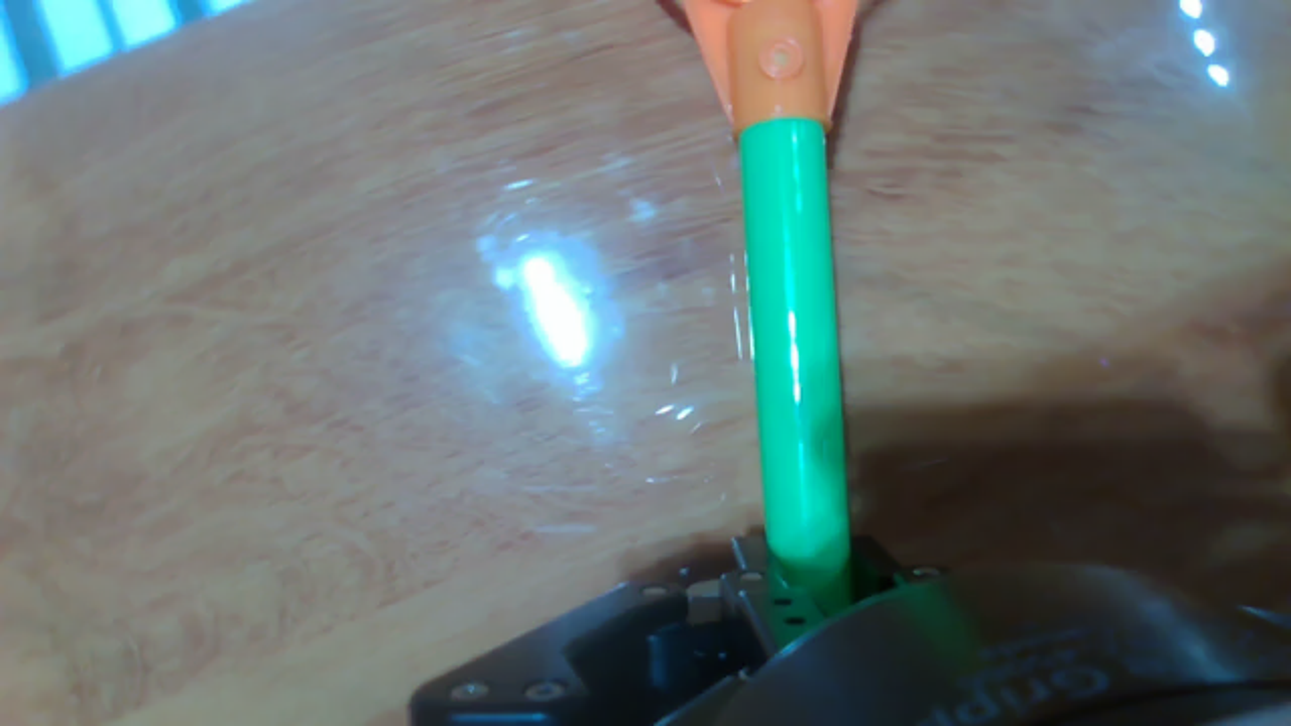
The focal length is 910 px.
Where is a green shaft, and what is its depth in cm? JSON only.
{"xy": [781, 144], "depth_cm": 18.2}
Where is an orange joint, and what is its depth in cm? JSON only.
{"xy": [773, 41], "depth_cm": 18.4}
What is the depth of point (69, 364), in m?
0.25
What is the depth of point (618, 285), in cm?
24.5
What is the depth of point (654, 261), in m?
0.24
